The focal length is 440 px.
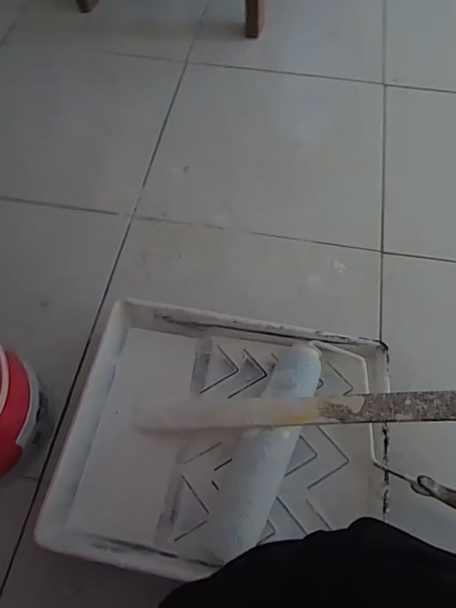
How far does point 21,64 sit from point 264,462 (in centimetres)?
98.5

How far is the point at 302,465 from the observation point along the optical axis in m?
0.501

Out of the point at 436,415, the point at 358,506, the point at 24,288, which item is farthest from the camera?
the point at 24,288

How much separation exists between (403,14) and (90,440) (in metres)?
1.073

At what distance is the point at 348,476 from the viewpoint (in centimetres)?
49.3

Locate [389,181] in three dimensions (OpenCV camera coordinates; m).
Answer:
(0.281, -0.213, 0.747)

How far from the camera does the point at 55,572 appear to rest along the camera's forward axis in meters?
0.494

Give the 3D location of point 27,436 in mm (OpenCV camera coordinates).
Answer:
(-226, 149, 503)

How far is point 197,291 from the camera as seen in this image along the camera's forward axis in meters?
0.639

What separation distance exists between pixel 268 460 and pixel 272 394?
0.236 ft

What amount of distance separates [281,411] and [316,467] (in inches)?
3.45

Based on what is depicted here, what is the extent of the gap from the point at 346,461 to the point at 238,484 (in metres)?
0.129

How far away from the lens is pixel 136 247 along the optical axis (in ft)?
2.223

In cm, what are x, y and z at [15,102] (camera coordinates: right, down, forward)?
(-45.8, -43.5, 93.6)

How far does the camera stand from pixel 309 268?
66.0 centimetres

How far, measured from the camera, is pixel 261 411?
1.574 feet

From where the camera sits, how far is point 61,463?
47.9 centimetres

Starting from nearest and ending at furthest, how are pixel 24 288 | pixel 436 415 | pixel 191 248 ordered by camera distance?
1. pixel 436 415
2. pixel 24 288
3. pixel 191 248

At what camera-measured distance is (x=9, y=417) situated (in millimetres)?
446

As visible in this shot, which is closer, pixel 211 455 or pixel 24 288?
pixel 211 455

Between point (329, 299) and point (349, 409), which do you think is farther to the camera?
point (329, 299)

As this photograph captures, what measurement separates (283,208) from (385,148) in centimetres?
23.2
